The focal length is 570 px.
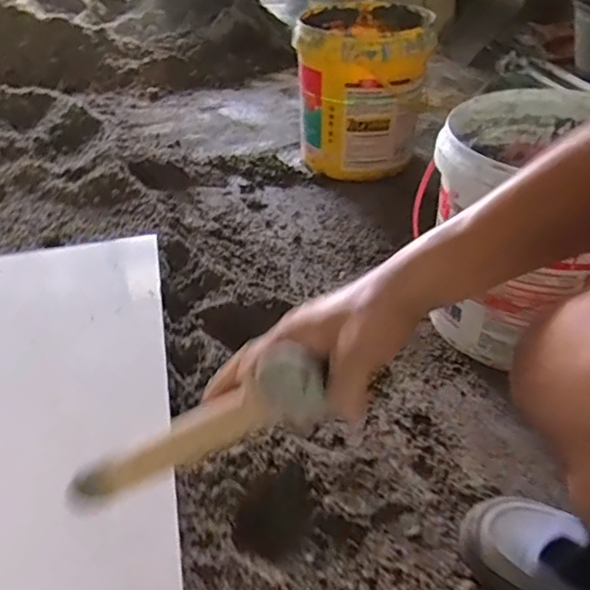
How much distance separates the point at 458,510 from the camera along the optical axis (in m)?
0.73

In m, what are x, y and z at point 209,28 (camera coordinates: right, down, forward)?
(-0.316, -0.975, 2.020)

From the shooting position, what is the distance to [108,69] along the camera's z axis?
193.9 cm

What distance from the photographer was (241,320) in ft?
3.29

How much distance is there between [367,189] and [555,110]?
0.53 m

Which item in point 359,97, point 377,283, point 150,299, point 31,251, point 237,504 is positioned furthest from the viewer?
point 359,97

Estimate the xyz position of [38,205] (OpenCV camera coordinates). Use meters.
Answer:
(-0.542, -0.190, 1.154)

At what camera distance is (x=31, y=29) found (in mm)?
2075

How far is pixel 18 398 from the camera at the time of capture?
2.647 feet

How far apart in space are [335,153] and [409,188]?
0.671 feet

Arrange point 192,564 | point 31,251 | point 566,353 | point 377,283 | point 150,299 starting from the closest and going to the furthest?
point 566,353 < point 377,283 < point 192,564 < point 150,299 < point 31,251

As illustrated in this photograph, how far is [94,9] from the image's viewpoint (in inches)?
86.24

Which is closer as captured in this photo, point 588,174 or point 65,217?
point 588,174

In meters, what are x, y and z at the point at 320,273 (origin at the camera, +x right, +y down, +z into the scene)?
(0.046, -0.045, 1.153)

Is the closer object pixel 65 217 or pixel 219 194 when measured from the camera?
pixel 65 217

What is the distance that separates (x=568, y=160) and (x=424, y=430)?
1.783 ft

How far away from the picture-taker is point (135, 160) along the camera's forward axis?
132.3cm

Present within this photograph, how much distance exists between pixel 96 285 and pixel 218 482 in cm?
43.2

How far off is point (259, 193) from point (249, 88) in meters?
0.71

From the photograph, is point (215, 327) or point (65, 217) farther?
point (65, 217)

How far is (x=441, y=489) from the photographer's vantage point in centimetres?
75.8

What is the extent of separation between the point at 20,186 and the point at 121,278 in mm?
480

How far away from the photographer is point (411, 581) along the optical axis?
657mm
